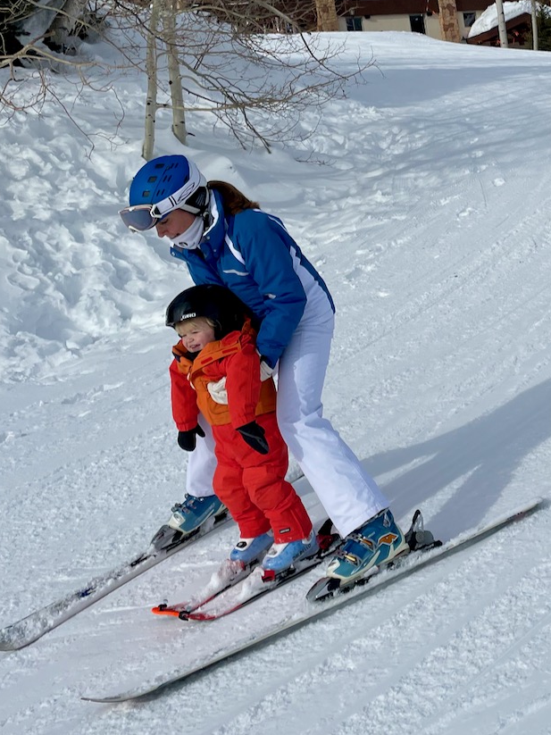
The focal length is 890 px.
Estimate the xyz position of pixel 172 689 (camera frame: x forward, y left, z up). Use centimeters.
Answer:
(282, 33, -102)

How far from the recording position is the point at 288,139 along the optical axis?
12.5 metres

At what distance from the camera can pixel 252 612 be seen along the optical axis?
324 centimetres

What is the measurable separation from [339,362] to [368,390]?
572mm

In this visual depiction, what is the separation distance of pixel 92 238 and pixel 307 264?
623 centimetres

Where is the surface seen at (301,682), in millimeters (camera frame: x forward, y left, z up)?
(2707, -79, -958)

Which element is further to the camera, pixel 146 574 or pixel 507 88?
pixel 507 88

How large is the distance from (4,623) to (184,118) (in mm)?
9992

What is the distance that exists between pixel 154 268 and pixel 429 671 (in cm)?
667

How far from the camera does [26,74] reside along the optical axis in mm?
13543

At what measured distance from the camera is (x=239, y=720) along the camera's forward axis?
2.60m

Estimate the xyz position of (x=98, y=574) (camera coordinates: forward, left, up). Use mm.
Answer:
(3784, 754, -883)

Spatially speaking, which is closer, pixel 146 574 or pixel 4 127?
pixel 146 574

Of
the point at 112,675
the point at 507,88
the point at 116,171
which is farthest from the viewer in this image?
the point at 507,88

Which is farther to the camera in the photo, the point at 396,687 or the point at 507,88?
the point at 507,88

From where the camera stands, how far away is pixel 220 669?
288 centimetres

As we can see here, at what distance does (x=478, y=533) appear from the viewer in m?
3.31

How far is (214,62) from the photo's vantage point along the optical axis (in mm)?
17187

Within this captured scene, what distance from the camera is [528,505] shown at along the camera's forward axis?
3.43m

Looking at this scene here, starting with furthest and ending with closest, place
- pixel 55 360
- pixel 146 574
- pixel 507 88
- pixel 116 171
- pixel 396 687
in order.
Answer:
pixel 507 88, pixel 116 171, pixel 55 360, pixel 146 574, pixel 396 687

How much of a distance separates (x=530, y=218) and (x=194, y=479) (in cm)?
503

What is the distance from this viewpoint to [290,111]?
13549 millimetres

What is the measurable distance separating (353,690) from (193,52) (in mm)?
10876
